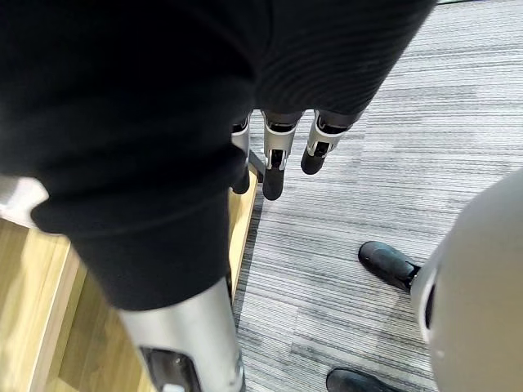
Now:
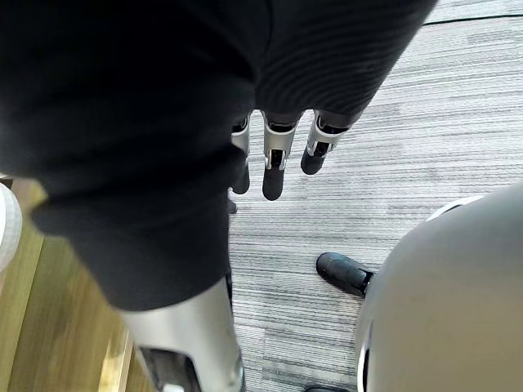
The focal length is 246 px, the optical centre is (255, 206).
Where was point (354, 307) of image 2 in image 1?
[394, 299]
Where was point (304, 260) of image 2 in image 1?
[346, 246]
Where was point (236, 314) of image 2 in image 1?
[271, 289]
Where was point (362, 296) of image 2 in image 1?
[405, 290]
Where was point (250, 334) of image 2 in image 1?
[283, 309]
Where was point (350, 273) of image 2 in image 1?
[396, 265]
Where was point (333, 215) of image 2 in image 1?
[384, 203]
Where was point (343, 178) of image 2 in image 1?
[401, 164]
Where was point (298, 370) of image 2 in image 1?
[327, 350]
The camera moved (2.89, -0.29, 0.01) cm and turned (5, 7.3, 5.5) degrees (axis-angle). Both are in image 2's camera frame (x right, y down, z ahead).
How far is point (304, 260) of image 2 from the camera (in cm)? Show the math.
Match in image 1: (346, 246)
Lens distortion: small
Corrected for the turn = (346, 246) rotated by (-5, -7.3, -5.5) degrees = (317, 259)
Shift in x = 317 - 304 = 13 px
Pixels from centre = 317 - 255 = 62 px
Depth = (focal length * move right - pixels from centre * move ahead) / shift = (246 * 2.89 - 62 * 0.01) / 13 = (710.94 - 0.62) / 13 = 710.32 / 13 = 54.6 cm
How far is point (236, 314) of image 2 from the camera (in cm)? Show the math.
Match in image 1: (271, 289)
Lens distortion: small
Corrected for the turn = (271, 289) rotated by (-5, -7.3, -5.5) degrees = (249, 313)
Shift in x = 249 - 236 = 13 px
Pixels from centre = 249 - 255 = -6 px
Depth = (focal length * move right - pixels from centre * move ahead) / shift = (246 * 2.89 - (-6) * 0.01) / 13 = (710.94 - (-0.06)) / 13 = 711 / 13 = 54.7 cm
